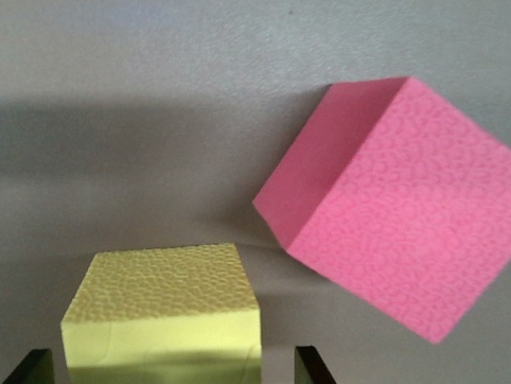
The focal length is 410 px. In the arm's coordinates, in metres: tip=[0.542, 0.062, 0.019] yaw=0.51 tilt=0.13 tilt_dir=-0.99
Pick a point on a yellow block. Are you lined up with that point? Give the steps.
Yellow block: pixel (162, 356)
Where the gripper would land: (174, 352)
Gap right in the picture ≈ -0.001 m
Gap up in the picture ≈ 0.022 m
Picture right, in the arm's axes = (cos(yaw), sin(yaw)) = (cos(0.51), sin(0.51)) = (0.873, 0.488)
Picture up, in the arm's axes = (-sin(yaw), cos(yaw)) = (-0.488, 0.873)
Move = gap right × picture right + gap up × picture up = -0.001 × (0.873, 0.488) + 0.022 × (-0.488, 0.873) = (-0.012, 0.019) m
Target = tip + move = (0.542, 0.062) + (-0.012, 0.019) = (0.530, 0.081) m
Distance to move = √((-0.012)² + 0.019²) = 0.022 m
Lined up (within 0.02 m)? 0.022 ≥ 0.02, so no
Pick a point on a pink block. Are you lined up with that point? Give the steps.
Pink block: pixel (401, 207)
Where the gripper would land: (174, 352)
Gap right in the picture ≈ 0.067 m
Gap up in the picture ≈ 0.068 m
Picture right, in the arm's axes = (cos(yaw), sin(yaw)) = (cos(0.51), sin(0.51)) = (0.873, 0.488)
Picture up, in the arm's axes = (-sin(yaw), cos(yaw)) = (-0.488, 0.873)
Move = gap right × picture right + gap up × picture up = 0.067 × (0.873, 0.488) + 0.068 × (-0.488, 0.873) = (0.025, 0.092) m
Target = tip + move = (0.542, 0.062) + (0.025, 0.092) = (0.567, 0.154) m
Distance to move = √(0.025² + 0.092²) = 0.095 m
Lined up (within 0.02 m)? 0.095 ≥ 0.02, so no
